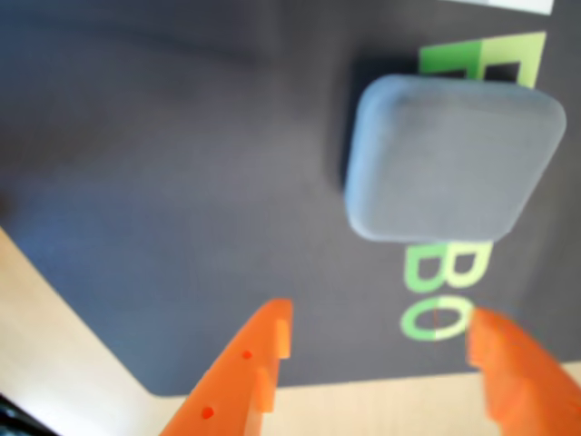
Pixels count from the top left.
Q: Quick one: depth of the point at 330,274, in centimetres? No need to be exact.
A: Somewhere near 17 cm.
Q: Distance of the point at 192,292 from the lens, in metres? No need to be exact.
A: I'd say 0.17 m.
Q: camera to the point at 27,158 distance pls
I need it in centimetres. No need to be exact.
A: It's roughly 12 cm from the lens.
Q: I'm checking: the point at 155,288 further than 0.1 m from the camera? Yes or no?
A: Yes.
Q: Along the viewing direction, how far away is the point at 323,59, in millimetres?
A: It's 105 mm away.
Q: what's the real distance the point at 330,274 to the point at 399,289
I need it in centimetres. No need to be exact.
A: About 6 cm apart.
